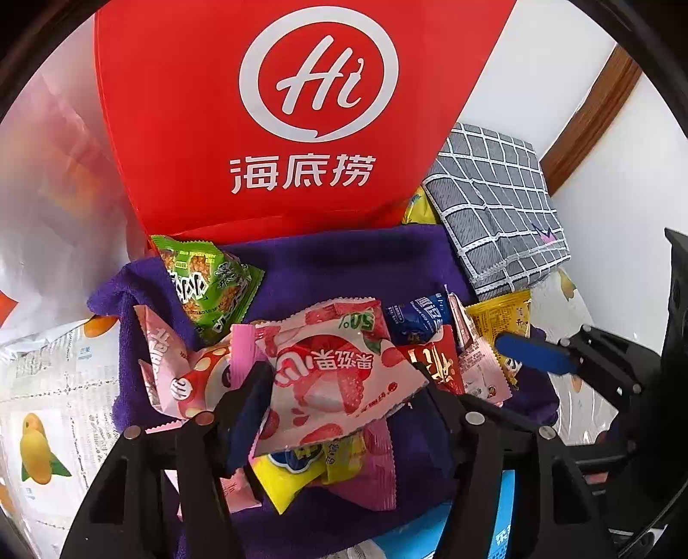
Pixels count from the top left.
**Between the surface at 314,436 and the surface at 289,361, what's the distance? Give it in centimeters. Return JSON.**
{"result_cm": 3.3}

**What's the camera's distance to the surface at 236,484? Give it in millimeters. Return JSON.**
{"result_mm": 112}

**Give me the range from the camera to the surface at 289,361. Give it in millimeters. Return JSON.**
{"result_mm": 106}

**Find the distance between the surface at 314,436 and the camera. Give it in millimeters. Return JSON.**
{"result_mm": 87}

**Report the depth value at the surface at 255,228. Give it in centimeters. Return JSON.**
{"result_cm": 18.1}

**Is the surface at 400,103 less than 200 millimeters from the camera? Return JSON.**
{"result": true}

